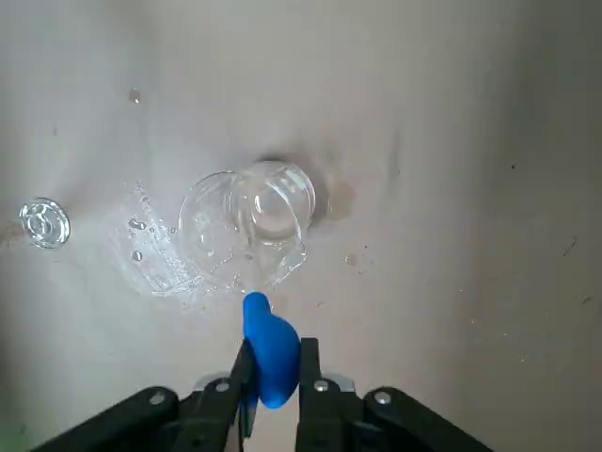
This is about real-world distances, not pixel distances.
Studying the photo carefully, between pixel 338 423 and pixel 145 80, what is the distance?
0.375 meters

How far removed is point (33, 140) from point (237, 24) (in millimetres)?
260

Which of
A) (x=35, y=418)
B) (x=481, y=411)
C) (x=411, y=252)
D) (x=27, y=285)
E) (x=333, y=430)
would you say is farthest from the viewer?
(x=35, y=418)

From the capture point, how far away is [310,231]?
0.379m

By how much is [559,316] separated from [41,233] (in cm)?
57.7

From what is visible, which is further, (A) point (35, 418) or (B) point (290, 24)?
(A) point (35, 418)

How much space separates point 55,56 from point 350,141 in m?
0.313

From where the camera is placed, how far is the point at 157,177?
0.388 metres

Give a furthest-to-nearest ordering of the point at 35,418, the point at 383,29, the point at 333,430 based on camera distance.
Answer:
1. the point at 35,418
2. the point at 383,29
3. the point at 333,430

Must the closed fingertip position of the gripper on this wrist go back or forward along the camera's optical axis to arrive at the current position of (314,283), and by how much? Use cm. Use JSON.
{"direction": "forward", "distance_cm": 23.9}

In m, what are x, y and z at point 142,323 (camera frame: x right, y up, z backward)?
(-0.194, -0.117, -0.441)

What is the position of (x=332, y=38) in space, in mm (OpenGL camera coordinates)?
(27, 171, -327)

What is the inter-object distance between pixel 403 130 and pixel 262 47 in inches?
6.01

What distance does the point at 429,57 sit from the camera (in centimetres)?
32.0

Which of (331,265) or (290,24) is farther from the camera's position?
(331,265)

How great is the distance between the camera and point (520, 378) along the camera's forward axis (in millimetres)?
390

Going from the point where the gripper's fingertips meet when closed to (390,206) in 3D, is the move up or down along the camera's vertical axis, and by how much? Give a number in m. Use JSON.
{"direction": "up", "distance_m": 0.075}

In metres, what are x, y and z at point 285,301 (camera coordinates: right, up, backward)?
(-0.019, -0.082, -0.406)

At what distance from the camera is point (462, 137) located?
0.334m

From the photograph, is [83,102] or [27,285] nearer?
[83,102]

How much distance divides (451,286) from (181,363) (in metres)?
0.331

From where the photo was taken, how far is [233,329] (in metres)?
0.425

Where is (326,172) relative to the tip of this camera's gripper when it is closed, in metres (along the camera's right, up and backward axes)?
(0.033, 0.109, -0.205)

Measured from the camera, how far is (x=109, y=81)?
0.367 m

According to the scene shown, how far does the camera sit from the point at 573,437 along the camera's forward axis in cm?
40.0

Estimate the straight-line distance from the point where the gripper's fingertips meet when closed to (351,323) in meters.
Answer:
0.258

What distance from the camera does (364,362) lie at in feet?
1.351
